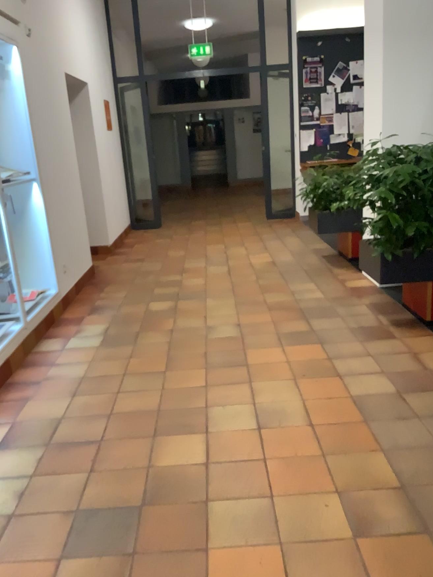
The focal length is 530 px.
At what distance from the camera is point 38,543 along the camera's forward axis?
1.87 m

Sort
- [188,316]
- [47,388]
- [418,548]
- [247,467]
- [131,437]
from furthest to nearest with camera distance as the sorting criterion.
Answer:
[188,316] → [47,388] → [131,437] → [247,467] → [418,548]

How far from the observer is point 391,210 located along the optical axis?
11.5 ft

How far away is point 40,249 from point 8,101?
1.19 meters

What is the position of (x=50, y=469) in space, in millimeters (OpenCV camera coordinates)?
(-722, 788, 2290)

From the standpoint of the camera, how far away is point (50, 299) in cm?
444

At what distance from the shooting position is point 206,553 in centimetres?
177

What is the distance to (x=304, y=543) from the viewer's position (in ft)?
5.83

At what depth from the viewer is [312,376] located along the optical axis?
2990 mm

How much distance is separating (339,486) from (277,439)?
1.33ft

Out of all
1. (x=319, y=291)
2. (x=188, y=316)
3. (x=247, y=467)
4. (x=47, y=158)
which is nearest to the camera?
(x=247, y=467)

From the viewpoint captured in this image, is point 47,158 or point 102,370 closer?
point 102,370

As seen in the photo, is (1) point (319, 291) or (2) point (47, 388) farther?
(1) point (319, 291)

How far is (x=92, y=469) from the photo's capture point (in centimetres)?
227

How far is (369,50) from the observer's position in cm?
414

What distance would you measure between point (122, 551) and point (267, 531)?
0.51 meters

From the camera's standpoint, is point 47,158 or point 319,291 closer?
point 319,291

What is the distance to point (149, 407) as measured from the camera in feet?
9.06

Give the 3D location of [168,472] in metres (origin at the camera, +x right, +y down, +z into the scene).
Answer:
(-0.20, 0.77, 2.22)

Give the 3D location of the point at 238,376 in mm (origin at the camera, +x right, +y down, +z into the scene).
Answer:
(126, 507, 3065)

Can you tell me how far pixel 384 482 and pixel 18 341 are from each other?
8.30 feet

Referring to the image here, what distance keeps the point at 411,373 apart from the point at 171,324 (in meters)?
1.78

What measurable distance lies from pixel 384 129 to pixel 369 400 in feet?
8.10
